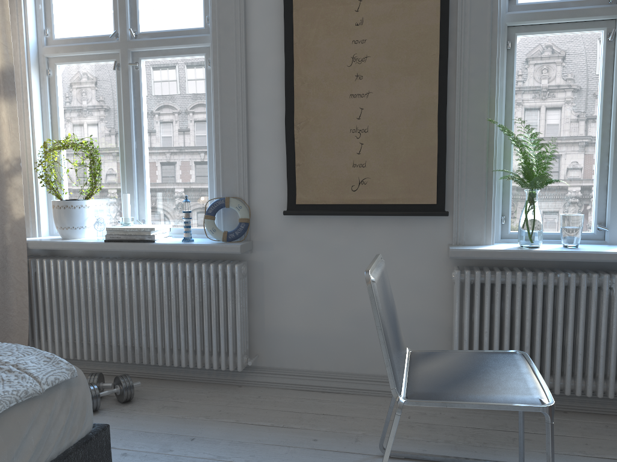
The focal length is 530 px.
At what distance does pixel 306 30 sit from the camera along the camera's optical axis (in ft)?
8.23

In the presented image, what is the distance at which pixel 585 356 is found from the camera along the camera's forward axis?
237 cm

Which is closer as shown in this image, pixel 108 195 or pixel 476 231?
pixel 476 231

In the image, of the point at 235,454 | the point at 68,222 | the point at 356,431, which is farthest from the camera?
the point at 68,222

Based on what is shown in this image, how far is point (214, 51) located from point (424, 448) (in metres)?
2.06

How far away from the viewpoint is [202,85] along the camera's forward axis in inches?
111

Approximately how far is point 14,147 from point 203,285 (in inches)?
47.4

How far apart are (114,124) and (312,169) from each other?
1194 millimetres

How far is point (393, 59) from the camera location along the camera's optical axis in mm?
2443

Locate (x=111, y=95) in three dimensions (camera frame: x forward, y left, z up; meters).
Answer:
(2.95, 1.09, 0.80)

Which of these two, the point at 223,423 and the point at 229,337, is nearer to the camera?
the point at 223,423

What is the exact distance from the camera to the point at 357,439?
218 cm

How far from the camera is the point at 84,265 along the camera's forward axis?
111 inches

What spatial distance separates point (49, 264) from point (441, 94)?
2.19 meters

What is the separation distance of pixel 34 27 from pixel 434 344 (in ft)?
8.90

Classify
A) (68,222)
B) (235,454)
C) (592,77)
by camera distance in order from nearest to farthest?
1. (235,454)
2. (592,77)
3. (68,222)

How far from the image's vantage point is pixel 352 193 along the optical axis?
101 inches

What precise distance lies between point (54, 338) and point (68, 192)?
2.66 ft

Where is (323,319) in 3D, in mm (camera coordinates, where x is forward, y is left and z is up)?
(2695, -74, -396)

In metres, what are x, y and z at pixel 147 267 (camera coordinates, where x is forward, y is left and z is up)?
(2.72, 0.82, -0.14)

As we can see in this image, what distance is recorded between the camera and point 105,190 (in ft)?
9.91

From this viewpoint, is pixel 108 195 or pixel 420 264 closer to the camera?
pixel 420 264

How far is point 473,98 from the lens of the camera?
241 centimetres
